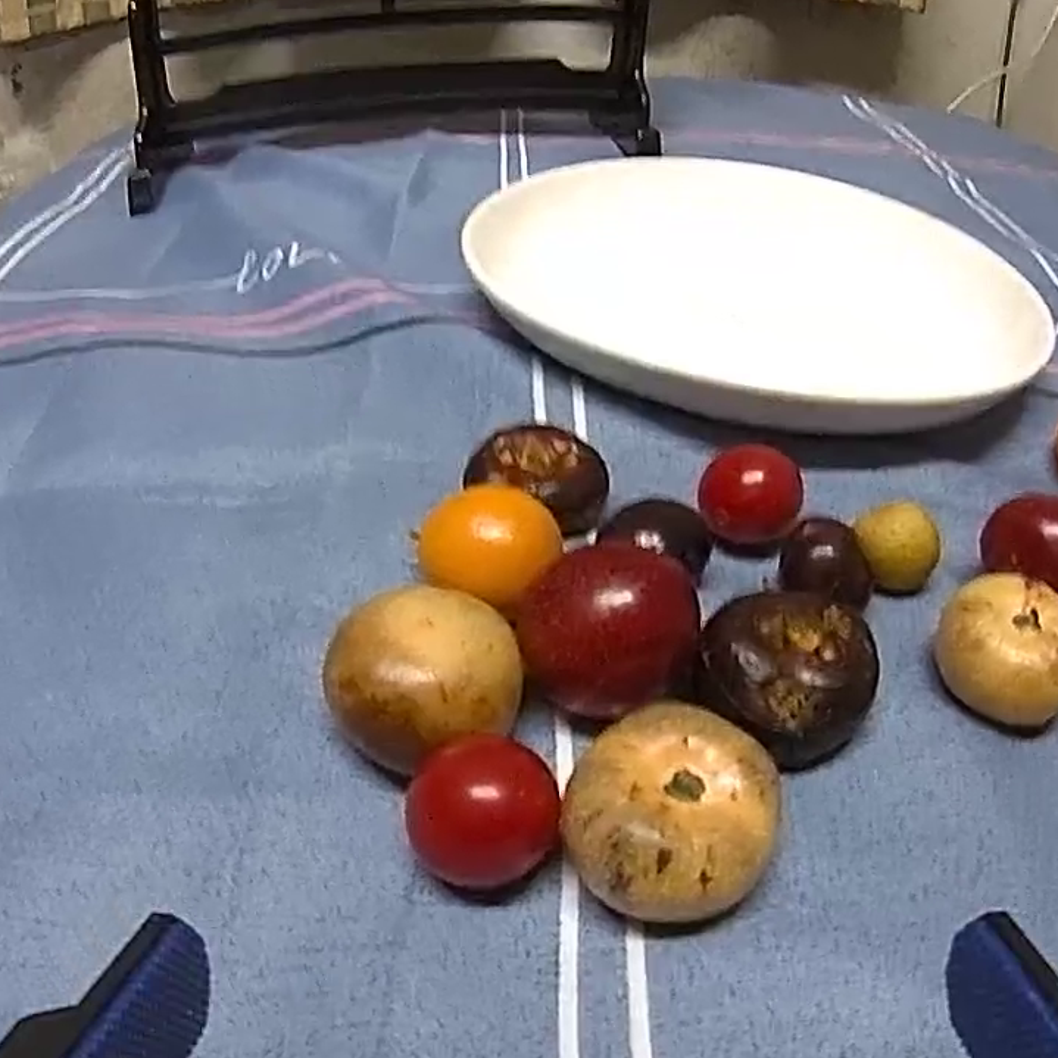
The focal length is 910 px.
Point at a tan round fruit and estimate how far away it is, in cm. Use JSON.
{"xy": [667, 826], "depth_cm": 16.4}
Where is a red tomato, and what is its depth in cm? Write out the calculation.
Position in the image: (480, 812)
Opposite edges: (481, 735), (481, 889)
Span in the image = 889 - 735 = 154 px
Real span ≈ 3.0 cm
Distance from the camera = focal length × real span / span in the image = 910 × 3.0 / 154 = 17.7 cm
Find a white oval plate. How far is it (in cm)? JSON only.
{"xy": [717, 287], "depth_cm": 38.1}
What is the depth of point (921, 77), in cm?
106.7
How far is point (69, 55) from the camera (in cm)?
93.8
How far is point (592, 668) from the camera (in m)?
0.198
